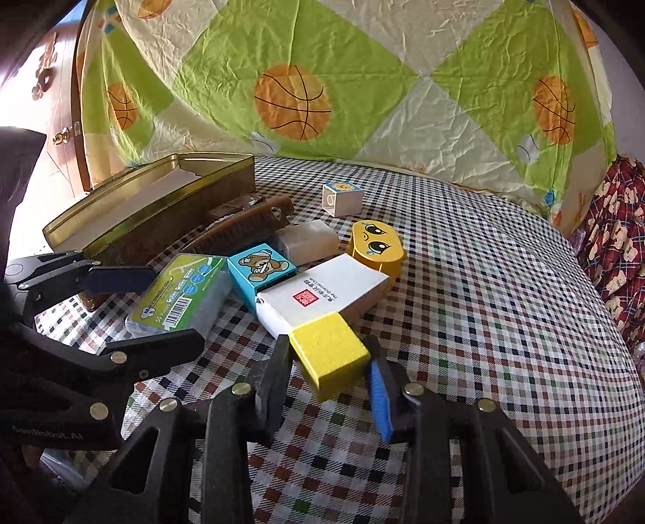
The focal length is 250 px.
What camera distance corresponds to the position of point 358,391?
0.125 m

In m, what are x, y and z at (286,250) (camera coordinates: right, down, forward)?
(-0.030, -0.021, 0.192)

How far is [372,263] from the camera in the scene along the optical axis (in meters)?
0.169

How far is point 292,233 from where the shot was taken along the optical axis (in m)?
0.204

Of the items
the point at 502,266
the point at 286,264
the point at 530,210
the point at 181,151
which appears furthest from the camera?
the point at 181,151

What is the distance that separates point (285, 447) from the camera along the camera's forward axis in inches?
3.85

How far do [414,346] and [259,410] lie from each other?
4.36 inches

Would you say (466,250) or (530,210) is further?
(530,210)

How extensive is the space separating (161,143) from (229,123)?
8.68 inches

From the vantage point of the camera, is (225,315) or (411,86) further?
(411,86)

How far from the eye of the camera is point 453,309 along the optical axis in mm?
177

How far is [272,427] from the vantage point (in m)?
0.070

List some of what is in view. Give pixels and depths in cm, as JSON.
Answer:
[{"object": "blue bear block", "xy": [262, 268], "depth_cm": 15.1}, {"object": "brown brush", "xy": [242, 226], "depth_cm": 18.3}, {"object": "small white cube", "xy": [343, 198], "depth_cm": 26.9}, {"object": "open gold tin", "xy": [133, 194], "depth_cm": 30.1}, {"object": "green label", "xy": [182, 296], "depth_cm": 13.3}, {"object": "yellow face block", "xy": [377, 250], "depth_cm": 17.8}]

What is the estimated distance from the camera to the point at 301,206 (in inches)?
11.78

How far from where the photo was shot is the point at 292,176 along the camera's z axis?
391mm

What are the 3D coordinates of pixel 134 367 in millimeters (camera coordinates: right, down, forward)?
(-77, 36, 73)

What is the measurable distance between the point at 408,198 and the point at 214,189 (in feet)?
0.909

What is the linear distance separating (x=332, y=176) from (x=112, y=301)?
0.367 m
